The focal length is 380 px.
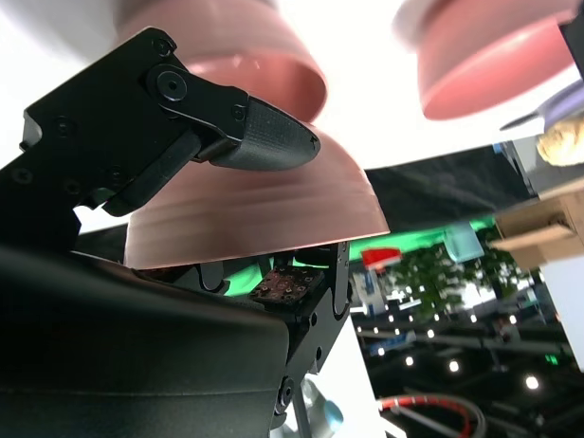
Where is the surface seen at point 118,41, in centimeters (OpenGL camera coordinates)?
(-9.3, 9.5, -20.0)

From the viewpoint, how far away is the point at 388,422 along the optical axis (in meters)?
4.856

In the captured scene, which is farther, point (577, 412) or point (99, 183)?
point (577, 412)

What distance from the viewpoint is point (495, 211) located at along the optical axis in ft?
2.872

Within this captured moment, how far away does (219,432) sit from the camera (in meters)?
0.073

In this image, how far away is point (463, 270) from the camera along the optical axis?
10.144 feet

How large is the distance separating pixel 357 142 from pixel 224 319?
16.82 inches

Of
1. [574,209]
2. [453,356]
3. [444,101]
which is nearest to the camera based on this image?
[444,101]

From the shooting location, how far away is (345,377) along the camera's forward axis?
188.2 cm

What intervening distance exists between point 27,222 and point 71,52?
185 mm

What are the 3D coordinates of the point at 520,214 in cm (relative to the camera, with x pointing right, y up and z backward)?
(99.9, 1.9, -161.1)

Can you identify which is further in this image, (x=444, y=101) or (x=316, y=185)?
(x=444, y=101)

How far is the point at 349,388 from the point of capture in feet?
6.162

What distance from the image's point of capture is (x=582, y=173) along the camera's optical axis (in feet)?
4.312

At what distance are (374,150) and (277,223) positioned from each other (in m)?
0.436

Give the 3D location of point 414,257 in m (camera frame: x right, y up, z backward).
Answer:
(1.075, -0.337, -3.253)

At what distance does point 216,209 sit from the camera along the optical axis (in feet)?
0.360

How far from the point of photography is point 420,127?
0.481m

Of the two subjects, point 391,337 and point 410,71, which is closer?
point 410,71

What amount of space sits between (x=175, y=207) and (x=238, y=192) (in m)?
0.019

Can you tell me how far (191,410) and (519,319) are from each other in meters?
5.106

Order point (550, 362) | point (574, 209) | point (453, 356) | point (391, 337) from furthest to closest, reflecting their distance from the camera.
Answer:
point (391, 337) > point (453, 356) > point (550, 362) > point (574, 209)

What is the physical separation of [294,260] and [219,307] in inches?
2.74
